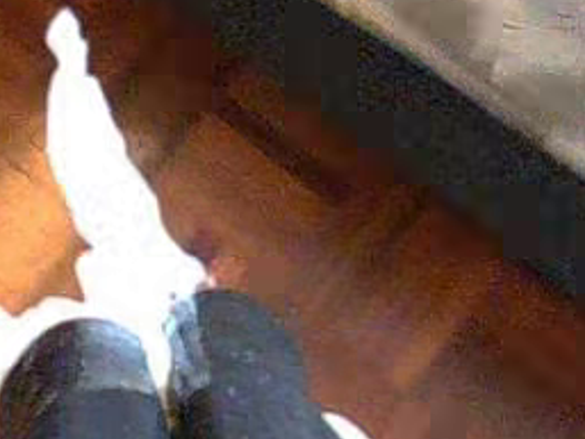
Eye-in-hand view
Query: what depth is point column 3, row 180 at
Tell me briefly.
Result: Around 0.687 meters.
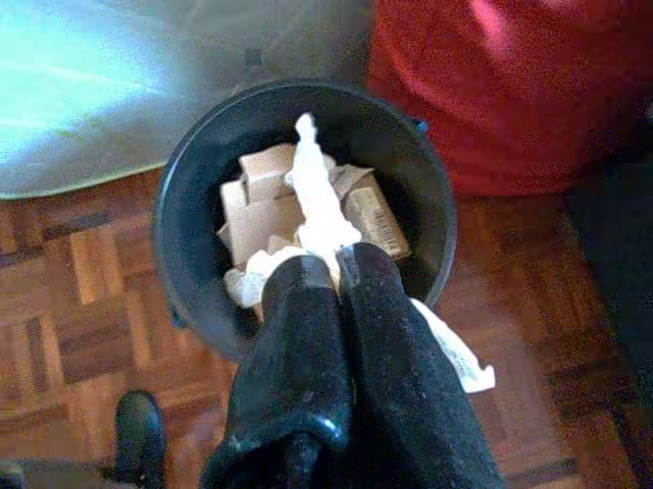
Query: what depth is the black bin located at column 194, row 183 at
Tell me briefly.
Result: Around 0.469 meters.
